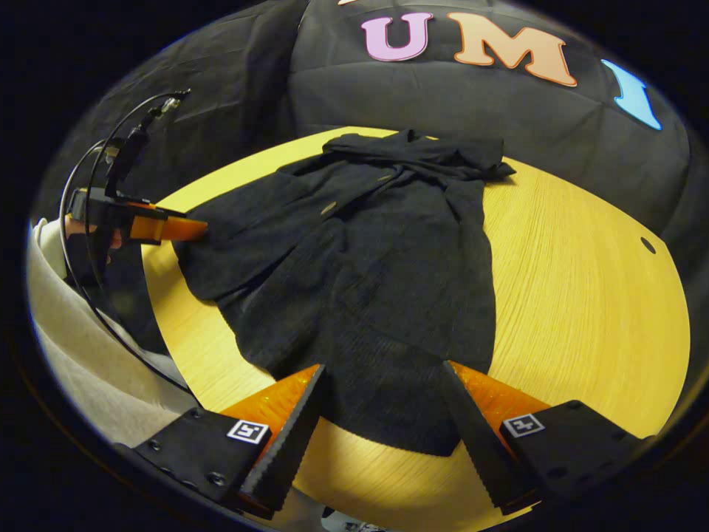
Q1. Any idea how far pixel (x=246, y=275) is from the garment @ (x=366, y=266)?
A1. roughly 0.119 meters

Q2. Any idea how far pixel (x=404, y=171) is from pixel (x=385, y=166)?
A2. roughly 0.039 meters

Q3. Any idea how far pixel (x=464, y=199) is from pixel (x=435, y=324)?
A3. roughly 0.220 meters

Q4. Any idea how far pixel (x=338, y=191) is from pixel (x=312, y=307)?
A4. roughly 0.200 meters

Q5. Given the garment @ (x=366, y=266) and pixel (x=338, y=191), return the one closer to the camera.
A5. the garment @ (x=366, y=266)

